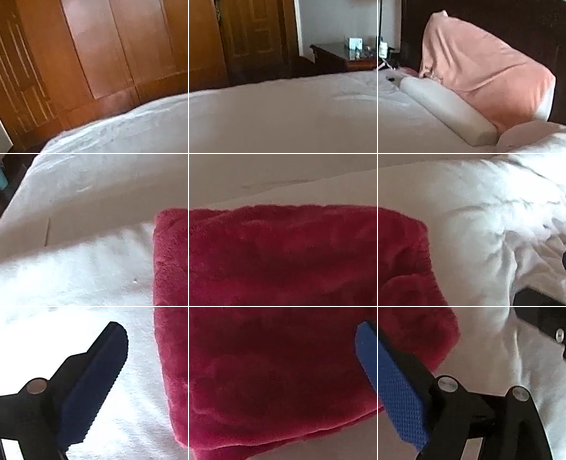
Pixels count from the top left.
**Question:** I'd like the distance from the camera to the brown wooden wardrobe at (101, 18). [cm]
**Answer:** 152.3

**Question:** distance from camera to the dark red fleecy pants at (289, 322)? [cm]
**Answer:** 23.5

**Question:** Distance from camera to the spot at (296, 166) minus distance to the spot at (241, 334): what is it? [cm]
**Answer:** 54.1

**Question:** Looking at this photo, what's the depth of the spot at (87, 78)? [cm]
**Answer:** 182.7

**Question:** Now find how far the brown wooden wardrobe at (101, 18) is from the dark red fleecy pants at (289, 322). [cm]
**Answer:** 251.6

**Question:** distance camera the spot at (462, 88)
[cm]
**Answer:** 94.5

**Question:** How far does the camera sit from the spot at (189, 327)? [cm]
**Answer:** 22.3

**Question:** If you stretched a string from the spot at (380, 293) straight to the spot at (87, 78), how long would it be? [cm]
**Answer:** 263.4

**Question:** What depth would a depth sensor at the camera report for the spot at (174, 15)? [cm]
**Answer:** 172.4

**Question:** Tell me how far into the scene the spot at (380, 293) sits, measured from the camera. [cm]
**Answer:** 24.6

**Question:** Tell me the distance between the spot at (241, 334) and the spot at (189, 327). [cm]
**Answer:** 4.3

